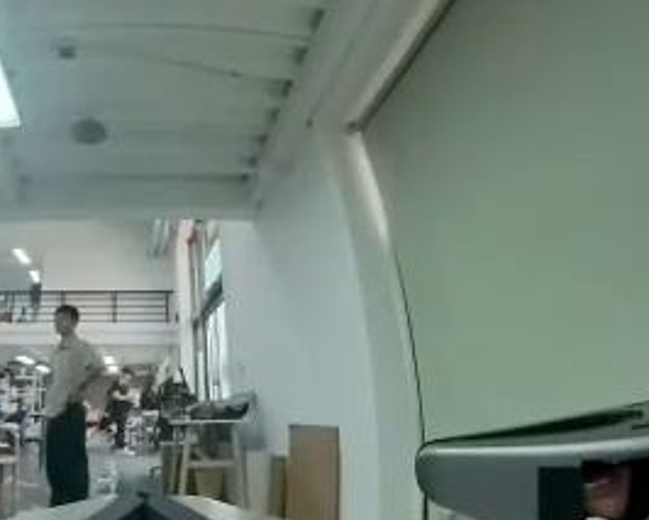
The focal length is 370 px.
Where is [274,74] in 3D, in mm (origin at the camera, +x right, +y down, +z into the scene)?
(-220, -1074, 2121)

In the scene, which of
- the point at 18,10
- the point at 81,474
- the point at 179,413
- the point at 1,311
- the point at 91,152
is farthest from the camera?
the point at 1,311

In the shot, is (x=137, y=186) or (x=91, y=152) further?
(x=137, y=186)

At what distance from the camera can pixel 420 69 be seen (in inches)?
69.85

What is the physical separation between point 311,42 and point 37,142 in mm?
1807

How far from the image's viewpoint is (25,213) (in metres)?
2.111

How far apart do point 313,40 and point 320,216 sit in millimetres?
941

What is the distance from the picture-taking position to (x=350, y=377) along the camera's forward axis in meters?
1.832

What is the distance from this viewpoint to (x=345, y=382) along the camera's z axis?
1869 mm

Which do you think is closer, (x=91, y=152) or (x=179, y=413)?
(x=91, y=152)

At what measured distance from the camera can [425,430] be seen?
1.687m

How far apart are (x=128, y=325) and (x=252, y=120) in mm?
3415

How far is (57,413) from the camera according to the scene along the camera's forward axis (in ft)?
5.876

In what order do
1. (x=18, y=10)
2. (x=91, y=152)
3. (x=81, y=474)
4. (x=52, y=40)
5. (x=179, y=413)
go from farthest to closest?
(x=179, y=413)
(x=91, y=152)
(x=81, y=474)
(x=52, y=40)
(x=18, y=10)

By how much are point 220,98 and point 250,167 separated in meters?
0.801

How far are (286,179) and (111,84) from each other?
129.2 centimetres

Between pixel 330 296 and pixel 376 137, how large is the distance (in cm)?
87.3

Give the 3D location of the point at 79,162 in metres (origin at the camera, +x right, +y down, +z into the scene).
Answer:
(-1.669, -0.779, 2.239)

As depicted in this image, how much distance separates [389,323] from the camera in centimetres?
182.5

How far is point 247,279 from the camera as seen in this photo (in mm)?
3344

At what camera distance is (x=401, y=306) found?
189.1cm

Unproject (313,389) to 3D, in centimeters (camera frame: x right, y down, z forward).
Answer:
(-3.2, 74.0, 214.8)

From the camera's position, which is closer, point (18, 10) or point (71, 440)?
point (18, 10)
